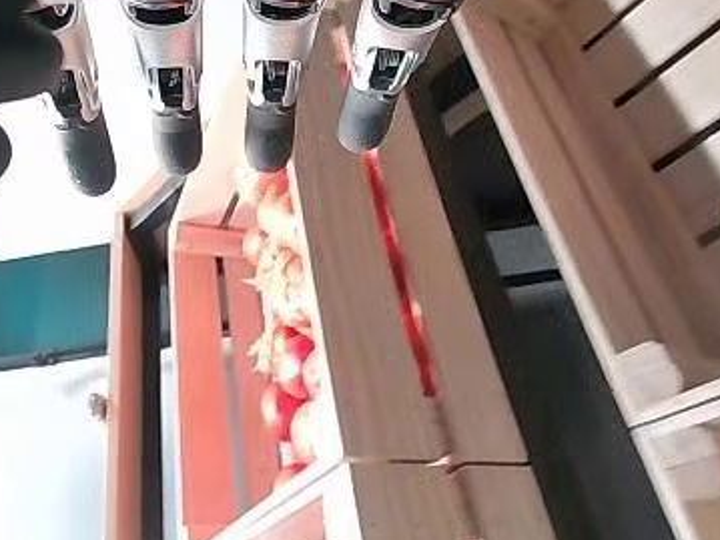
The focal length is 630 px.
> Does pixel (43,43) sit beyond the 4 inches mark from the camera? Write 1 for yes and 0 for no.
0
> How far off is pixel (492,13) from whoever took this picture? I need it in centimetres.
68.4 centimetres.
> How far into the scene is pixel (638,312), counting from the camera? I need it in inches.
20.0 inches.
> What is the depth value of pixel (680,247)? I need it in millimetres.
591 millimetres.
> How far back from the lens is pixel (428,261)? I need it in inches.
20.2 inches.
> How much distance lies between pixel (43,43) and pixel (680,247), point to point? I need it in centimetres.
60.3 centimetres.
